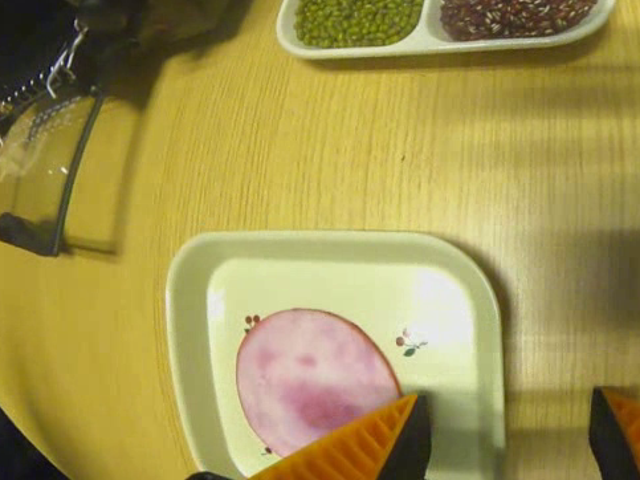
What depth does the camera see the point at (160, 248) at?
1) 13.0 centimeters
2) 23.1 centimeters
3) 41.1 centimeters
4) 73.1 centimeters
2
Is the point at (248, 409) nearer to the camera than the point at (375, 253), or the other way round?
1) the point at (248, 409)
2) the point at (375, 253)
2
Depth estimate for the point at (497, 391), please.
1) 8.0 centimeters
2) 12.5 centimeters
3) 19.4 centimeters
2
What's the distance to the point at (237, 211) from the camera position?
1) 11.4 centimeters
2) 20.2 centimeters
2
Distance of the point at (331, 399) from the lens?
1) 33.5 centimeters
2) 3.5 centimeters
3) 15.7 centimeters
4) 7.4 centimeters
3
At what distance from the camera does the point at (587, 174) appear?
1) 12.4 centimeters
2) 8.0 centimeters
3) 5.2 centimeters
1
